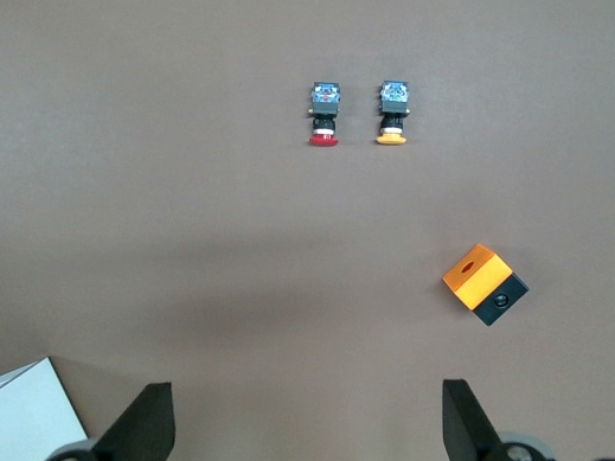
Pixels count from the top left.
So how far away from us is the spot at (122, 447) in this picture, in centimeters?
11.9 centimeters
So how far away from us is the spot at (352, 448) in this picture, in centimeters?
69.4 centimeters
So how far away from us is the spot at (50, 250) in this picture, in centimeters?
67.0 centimeters
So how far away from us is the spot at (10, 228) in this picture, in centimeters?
66.8 centimeters
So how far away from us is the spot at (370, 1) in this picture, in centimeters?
58.4 centimeters
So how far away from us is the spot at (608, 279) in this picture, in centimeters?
62.2 centimeters
